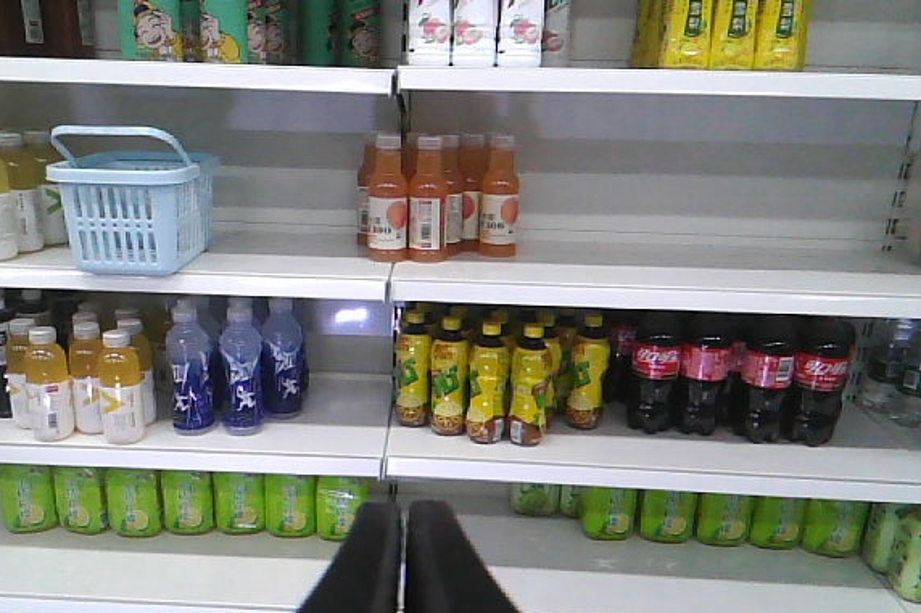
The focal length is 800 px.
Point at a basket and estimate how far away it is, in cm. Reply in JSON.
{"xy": [136, 205], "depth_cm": 112.2}
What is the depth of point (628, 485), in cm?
126.2
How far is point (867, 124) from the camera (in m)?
1.376
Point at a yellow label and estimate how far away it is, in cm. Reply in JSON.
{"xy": [733, 47], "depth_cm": 112.4}
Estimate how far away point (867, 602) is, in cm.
135.2
